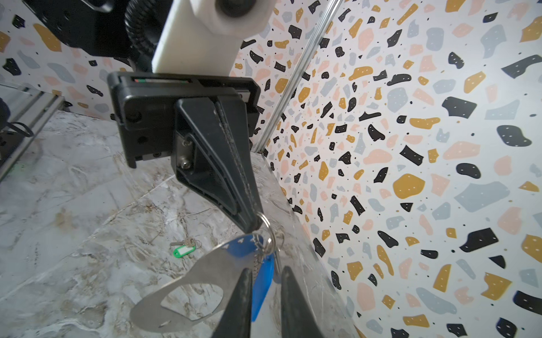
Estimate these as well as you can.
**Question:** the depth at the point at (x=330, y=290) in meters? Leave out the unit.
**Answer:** 0.558

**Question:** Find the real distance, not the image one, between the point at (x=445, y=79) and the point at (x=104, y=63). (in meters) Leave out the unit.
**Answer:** 0.925

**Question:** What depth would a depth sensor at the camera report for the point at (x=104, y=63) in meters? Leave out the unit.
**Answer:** 0.569

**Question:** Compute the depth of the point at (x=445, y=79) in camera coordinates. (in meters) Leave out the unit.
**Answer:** 0.446

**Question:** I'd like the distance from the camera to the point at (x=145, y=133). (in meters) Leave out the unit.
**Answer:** 0.118

